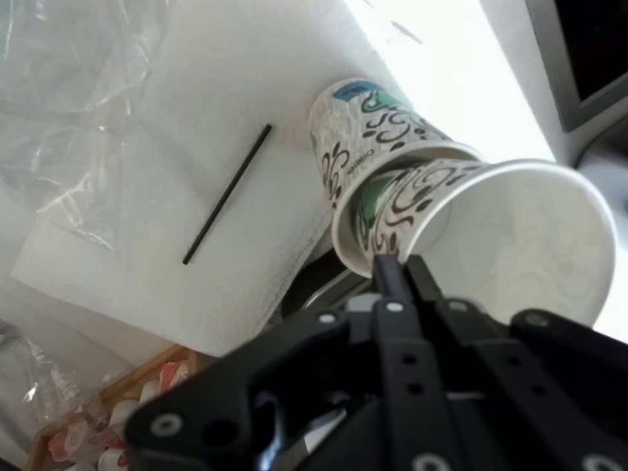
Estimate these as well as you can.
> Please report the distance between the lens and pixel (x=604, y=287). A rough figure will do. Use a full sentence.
From the lens, pixel (x=604, y=287) is about 7 in away.
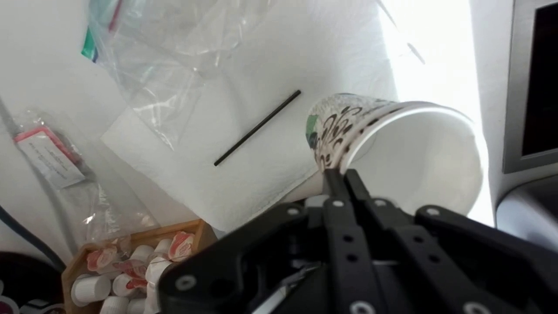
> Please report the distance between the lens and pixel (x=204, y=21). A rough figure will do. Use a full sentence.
From the lens, pixel (x=204, y=21) is about 11 in away.
